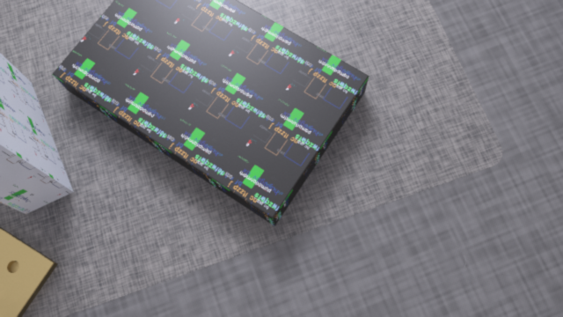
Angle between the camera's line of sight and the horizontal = 72 degrees
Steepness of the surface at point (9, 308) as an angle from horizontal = 0 degrees
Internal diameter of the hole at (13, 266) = 1 cm
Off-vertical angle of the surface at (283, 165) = 90 degrees
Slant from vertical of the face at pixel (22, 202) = 0 degrees
